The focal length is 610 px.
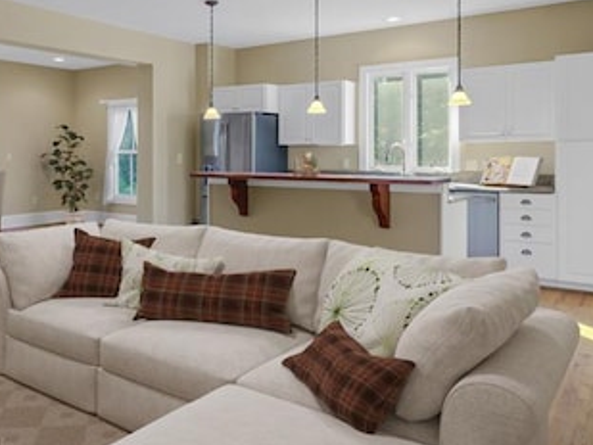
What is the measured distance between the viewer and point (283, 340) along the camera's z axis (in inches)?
103

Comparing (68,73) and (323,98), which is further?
(68,73)

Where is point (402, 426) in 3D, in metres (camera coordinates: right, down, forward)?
(0.29, 0.58, 1.91)

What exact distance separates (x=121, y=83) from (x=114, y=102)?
35 centimetres

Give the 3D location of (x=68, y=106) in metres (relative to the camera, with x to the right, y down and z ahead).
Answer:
(-3.91, -1.98, 9.87)

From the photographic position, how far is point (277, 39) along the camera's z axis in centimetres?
735

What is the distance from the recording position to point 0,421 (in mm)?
2654

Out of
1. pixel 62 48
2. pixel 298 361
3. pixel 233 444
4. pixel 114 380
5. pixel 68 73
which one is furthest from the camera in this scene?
pixel 68 73

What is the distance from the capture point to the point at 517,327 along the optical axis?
6.75 feet

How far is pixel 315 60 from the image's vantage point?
24.1ft

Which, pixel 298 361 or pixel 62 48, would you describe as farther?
pixel 62 48

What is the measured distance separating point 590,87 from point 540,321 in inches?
153

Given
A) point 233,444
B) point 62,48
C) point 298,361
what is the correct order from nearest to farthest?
point 233,444 → point 298,361 → point 62,48

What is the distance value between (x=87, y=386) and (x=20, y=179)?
24.5 feet

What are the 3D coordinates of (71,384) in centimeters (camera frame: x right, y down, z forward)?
(-104, 75, 277)

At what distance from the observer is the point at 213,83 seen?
7.61 meters

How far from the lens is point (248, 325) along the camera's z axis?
2725 millimetres

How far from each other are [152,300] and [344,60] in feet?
16.5

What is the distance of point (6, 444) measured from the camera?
2464 millimetres

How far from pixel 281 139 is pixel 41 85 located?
15.0 ft

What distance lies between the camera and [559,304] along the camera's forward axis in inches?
213

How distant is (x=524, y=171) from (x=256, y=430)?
4.99m

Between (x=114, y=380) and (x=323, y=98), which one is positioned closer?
(x=114, y=380)
